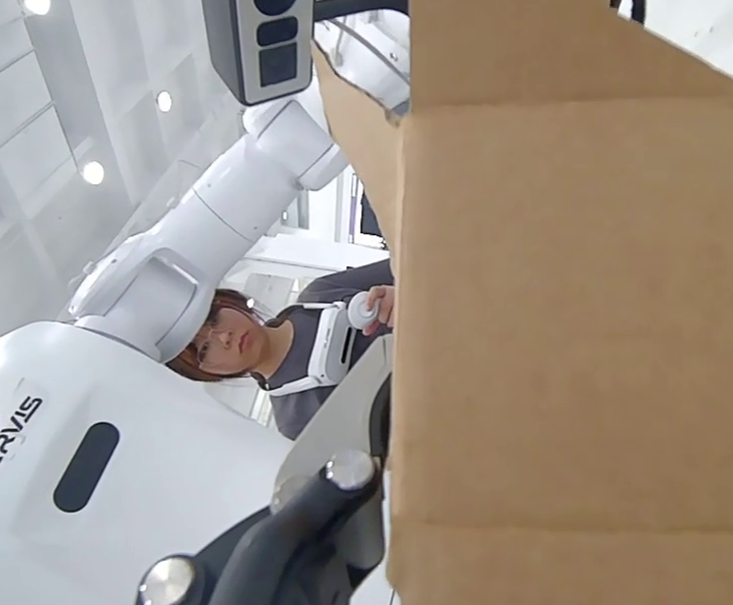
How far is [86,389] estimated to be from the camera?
0.392 m

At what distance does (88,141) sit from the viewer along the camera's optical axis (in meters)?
4.967

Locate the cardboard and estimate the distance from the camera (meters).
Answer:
[633, 430], 0.058 meters

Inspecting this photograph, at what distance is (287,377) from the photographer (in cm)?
96.5

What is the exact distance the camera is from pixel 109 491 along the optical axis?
36.4cm

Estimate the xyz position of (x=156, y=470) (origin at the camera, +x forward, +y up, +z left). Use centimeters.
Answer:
(38.6, -13.1, 16.6)

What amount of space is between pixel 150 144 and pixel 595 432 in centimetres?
630.4

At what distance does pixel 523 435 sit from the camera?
6.1 centimetres

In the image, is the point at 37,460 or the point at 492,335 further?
the point at 37,460

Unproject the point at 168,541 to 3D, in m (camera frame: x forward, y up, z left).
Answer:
(0.363, -0.179, 0.150)

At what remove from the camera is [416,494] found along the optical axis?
60 millimetres

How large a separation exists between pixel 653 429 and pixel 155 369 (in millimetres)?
461

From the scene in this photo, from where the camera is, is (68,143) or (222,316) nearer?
(222,316)

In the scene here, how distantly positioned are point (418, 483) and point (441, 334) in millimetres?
22

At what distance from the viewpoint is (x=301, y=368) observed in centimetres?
95.1

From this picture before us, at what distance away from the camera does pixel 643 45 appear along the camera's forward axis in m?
0.075

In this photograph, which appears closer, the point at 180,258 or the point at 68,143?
the point at 180,258

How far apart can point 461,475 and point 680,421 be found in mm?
31
